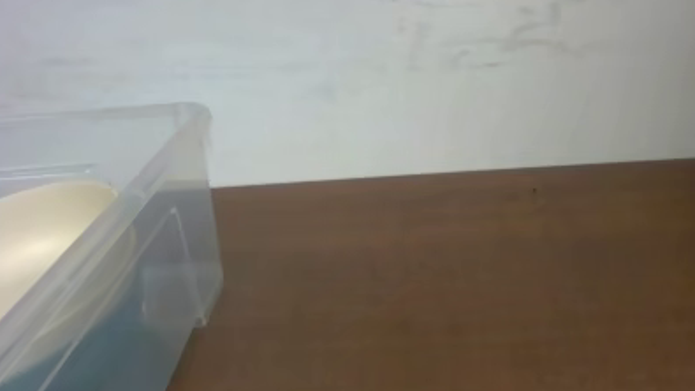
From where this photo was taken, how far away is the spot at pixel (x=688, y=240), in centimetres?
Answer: The camera is 44.3 centimetres from the spot at pixel (x=688, y=240).
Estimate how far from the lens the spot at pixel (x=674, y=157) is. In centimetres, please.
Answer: 57.8 centimetres or so.
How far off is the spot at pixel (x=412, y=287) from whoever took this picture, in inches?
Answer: About 17.0 inches from the camera.
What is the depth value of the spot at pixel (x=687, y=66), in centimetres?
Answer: 53.7 centimetres from the camera.
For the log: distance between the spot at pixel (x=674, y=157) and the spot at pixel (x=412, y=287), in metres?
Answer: I'd say 0.353 metres.
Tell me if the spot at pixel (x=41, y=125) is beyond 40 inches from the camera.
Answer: no
